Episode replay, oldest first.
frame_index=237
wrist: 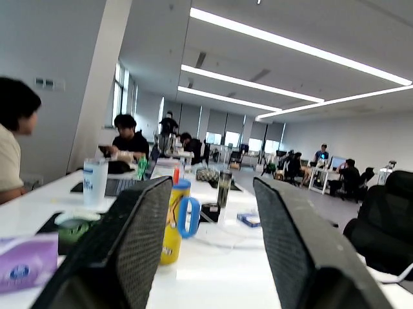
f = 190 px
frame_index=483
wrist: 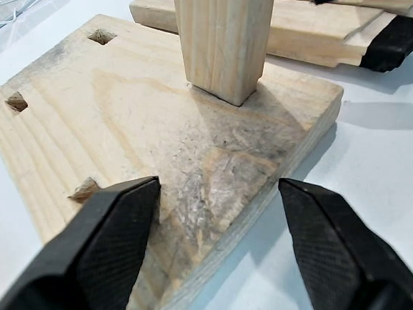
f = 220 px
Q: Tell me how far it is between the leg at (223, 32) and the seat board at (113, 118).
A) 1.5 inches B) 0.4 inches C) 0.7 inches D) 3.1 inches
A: D
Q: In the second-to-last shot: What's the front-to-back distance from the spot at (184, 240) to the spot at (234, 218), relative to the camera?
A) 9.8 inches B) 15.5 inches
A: A
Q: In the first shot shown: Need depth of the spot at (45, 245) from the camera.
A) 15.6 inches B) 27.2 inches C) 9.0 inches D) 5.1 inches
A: A
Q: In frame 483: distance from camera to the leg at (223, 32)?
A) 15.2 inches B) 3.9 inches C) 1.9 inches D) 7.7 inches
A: B
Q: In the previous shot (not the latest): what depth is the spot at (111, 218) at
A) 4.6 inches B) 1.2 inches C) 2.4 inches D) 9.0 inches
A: C
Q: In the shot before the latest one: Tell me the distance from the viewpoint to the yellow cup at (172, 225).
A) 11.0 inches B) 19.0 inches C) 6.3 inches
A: B
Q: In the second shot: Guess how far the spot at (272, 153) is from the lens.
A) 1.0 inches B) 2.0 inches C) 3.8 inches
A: C
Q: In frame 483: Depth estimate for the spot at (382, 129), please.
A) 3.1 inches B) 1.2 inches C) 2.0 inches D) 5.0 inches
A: D
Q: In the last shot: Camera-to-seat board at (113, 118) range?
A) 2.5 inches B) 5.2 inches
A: B
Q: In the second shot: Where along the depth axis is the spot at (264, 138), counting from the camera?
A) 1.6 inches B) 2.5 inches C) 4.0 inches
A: C
